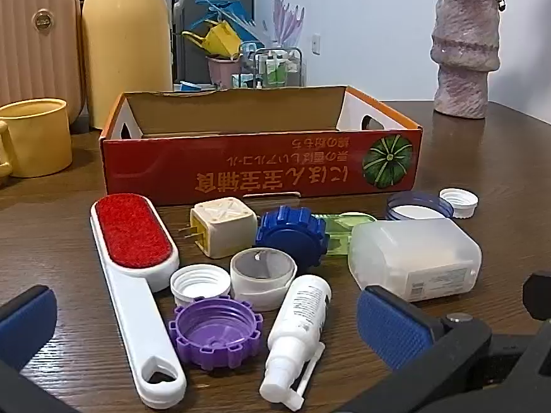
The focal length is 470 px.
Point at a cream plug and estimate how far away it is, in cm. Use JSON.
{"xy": [221, 227], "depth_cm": 36.1}
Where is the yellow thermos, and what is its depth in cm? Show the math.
Position in the image: (127, 31)
Endpoints: (82, 25), (171, 32)
Apparent span = √((171 - 82)² + (32 - 25)²) = 89 px
True span ≈ 13.7 cm
Depth = focal length × true span / apparent span = 470 × 13.7 / 89 = 72.3 cm
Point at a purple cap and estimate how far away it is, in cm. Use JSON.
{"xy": [215, 332], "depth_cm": 27.5}
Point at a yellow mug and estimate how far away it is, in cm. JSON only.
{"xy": [31, 138], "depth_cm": 52.1}
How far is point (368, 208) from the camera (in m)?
0.45
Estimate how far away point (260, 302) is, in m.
0.30
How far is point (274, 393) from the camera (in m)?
0.22
